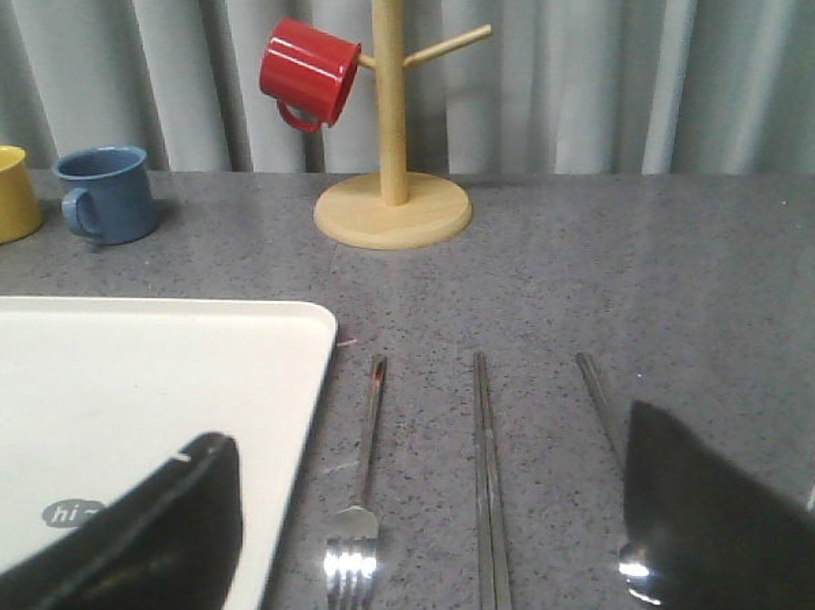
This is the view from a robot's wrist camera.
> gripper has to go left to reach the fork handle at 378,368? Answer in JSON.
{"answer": true}
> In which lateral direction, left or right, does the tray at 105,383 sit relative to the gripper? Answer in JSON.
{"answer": "left"}
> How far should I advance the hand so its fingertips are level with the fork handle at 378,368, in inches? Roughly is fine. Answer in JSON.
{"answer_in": 12}
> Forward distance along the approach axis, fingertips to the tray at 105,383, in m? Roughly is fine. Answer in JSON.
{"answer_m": 0.28}
